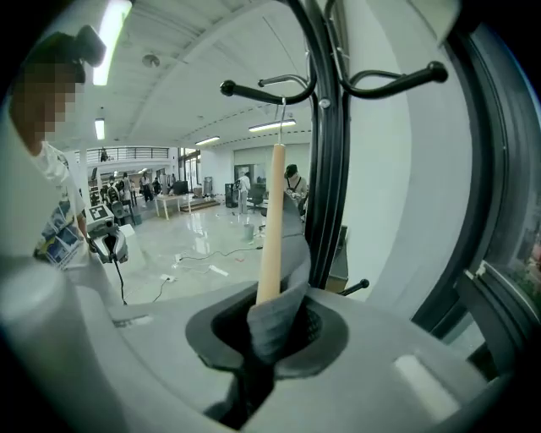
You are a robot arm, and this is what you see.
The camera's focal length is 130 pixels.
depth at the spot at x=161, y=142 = 3.36 m.
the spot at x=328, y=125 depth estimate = 0.12 m.
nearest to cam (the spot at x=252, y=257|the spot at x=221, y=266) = The spot at x=221, y=266.
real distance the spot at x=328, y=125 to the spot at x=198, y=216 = 4.43 m.
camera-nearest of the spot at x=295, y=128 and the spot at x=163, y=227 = The spot at x=163, y=227.
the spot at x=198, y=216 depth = 3.81 m.
